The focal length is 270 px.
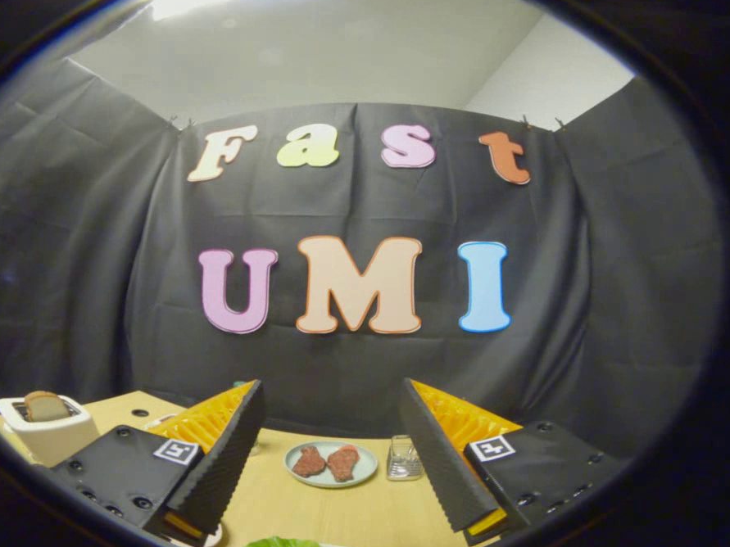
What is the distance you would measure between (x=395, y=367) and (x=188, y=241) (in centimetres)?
81.6

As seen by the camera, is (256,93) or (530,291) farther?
(256,93)

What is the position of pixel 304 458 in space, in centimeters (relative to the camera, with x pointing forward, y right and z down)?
(45.5, -12.3, 47.6)

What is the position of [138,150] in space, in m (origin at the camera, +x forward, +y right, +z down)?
(0.710, -0.936, -0.625)

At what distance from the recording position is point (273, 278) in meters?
0.751

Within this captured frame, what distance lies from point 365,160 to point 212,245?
0.591 metres

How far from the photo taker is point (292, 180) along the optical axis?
79.5cm

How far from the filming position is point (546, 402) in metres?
0.680

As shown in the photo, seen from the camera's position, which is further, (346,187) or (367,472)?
(346,187)

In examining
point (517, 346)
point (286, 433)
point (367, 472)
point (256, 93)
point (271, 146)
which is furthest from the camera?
point (256, 93)

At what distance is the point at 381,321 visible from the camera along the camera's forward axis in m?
0.726

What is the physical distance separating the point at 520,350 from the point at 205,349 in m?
0.997

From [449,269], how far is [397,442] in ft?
1.771

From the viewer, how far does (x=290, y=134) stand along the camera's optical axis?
81.6cm

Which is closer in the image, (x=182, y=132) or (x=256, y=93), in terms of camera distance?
(x=182, y=132)

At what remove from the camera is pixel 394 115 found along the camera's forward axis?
2.749 feet

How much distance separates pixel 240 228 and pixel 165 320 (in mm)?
464

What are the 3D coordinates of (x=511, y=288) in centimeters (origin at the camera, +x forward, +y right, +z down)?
(73.7, 45.2, 4.9)

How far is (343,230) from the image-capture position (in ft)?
2.521

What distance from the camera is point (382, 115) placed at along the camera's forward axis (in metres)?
0.838

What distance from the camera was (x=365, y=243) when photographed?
76.4 centimetres

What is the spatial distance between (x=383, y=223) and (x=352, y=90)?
1.703 m

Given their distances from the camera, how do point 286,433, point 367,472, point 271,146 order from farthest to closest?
point 271,146, point 286,433, point 367,472
